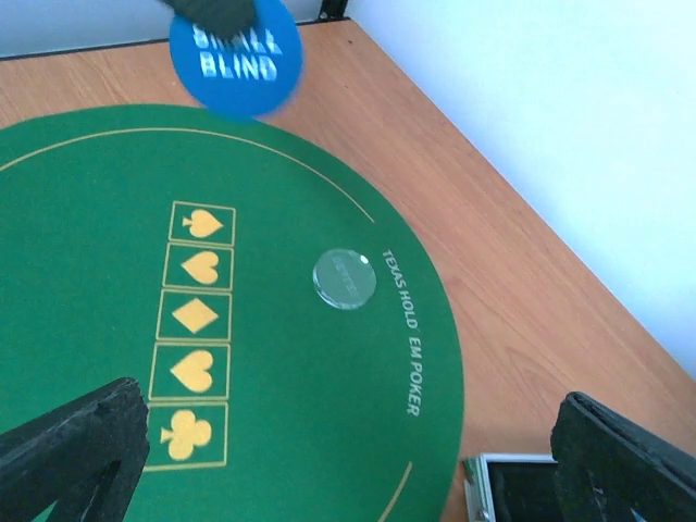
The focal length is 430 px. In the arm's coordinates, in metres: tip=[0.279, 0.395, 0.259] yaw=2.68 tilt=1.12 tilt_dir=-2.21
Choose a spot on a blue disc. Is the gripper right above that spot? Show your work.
Blue disc: at (245, 76)
Spot straight below the gripper: (232, 499)
Error right in the picture ≈ -0.040 m, after correcting for the viewing angle (in raw pixels, the point is right of the landing spot)
Error up in the picture ≈ 0.121 m
Picture right, in the arm's axes = (cos(yaw), sin(yaw)) = (cos(2.68), sin(2.68)) = (-0.895, 0.445)
Picture up, in the arm's axes = (-sin(yaw), cos(yaw)) = (-0.445, -0.895)
Move = error right × picture right + error up × picture up = -0.040 × (-0.895, 0.445) + 0.121 × (-0.445, -0.895) = (-0.018, -0.126) m
Goal = tip + move = (0.279, 0.395) + (-0.018, -0.126) = (0.261, 0.269) m
Distance to move = √((-0.018)² + (-0.126)²) = 0.127 m
Lined up (within 0.02 m)? 0.127 ≥ 0.02, so no
